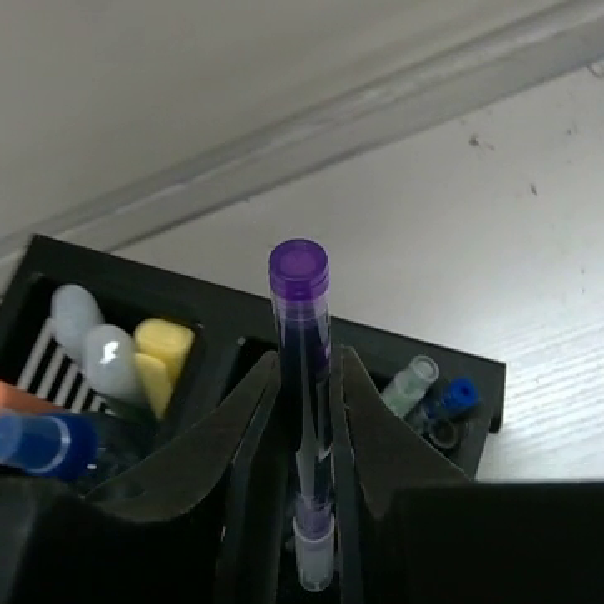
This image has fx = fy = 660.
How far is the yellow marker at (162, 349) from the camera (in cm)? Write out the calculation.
Real span ≈ 2.0 cm
Endpoints: (134, 338), (185, 358)
Span in the image = √((185 − 134)² + (358 − 338)²) = 55 px
Distance from the camera = focal length × real span / span in the image = 660 × 2.0 / 55 = 24.0 cm
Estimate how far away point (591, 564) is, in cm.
3.1
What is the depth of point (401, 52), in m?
0.409
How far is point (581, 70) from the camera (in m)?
0.374
